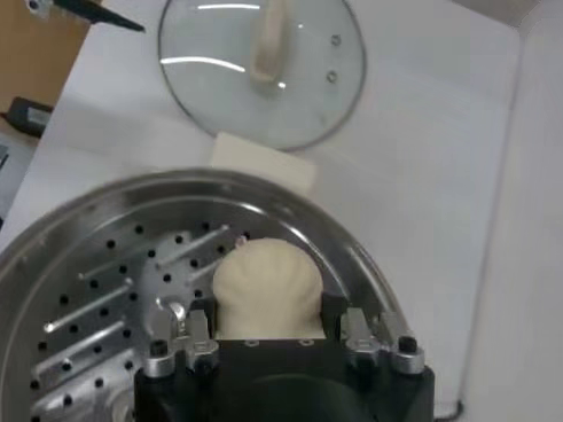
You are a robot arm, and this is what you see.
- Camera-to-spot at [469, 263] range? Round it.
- roughly 0.49 m
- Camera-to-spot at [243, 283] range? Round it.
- roughly 0.22 m
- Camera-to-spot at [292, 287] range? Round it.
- roughly 0.22 m
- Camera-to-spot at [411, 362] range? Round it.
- roughly 0.15 m
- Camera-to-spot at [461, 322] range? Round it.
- roughly 0.48 m
